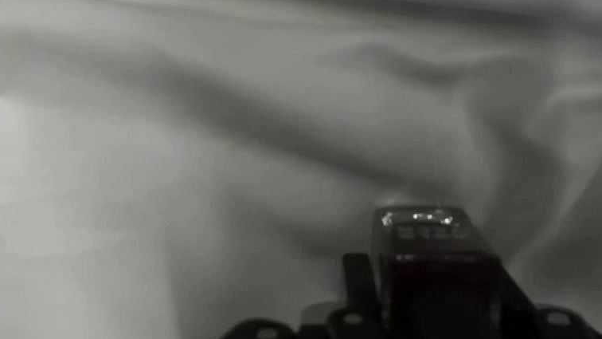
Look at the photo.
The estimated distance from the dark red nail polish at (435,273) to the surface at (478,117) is 2 inches.
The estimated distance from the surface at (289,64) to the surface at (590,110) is 3 inches.
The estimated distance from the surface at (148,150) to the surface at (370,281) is 3 inches.
